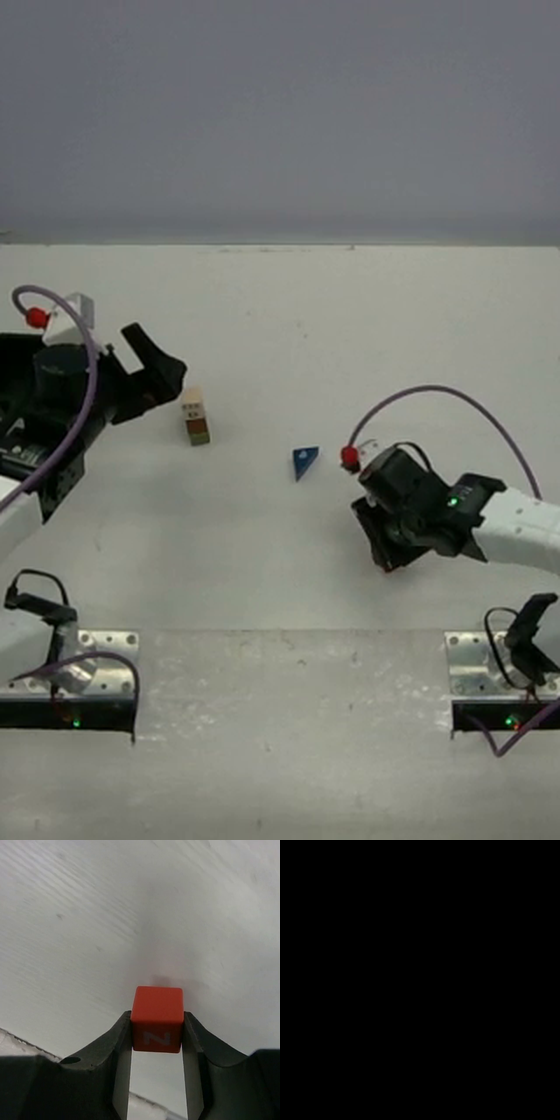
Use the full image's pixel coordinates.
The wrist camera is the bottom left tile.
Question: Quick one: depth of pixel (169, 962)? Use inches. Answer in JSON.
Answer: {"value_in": 6.0}

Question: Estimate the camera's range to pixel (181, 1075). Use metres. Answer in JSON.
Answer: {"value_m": 0.191}

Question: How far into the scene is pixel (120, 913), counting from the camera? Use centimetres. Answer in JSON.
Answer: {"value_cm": 14.3}

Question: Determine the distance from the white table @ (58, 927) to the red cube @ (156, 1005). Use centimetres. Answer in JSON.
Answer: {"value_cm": 8.1}

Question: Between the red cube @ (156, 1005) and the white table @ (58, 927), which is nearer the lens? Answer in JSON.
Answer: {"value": "red cube"}

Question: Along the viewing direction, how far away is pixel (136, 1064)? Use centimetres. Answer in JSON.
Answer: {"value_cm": 19.2}

